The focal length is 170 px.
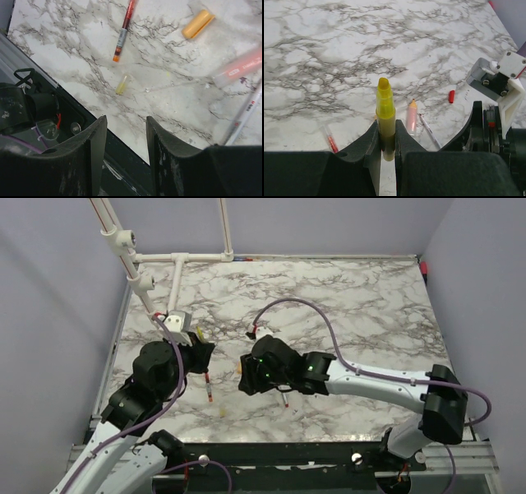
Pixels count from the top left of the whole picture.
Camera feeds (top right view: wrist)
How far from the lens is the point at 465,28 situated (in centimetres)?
66.7

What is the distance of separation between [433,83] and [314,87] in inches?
12.87

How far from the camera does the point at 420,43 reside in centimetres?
56.1

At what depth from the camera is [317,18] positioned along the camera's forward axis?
0.486 m

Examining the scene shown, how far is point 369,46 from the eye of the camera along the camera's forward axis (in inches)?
19.55

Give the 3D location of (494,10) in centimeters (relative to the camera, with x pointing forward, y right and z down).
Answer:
(81.9, 48.8, -42.8)

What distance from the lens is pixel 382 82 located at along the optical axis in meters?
0.074

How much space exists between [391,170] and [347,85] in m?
0.232

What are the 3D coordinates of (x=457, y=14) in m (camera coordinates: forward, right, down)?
(0.689, 0.258, -0.343)

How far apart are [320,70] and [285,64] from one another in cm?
8.1

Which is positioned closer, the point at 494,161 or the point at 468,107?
the point at 494,161

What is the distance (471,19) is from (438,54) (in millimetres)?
300

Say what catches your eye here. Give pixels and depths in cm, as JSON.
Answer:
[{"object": "uncapped yellow pen", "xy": [385, 100], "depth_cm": 8.1}]

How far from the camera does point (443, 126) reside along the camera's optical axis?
456 millimetres

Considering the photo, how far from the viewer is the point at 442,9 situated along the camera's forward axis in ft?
2.212

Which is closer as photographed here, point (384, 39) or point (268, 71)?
point (268, 71)

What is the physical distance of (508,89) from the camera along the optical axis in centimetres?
15.3

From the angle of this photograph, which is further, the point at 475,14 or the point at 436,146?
the point at 475,14
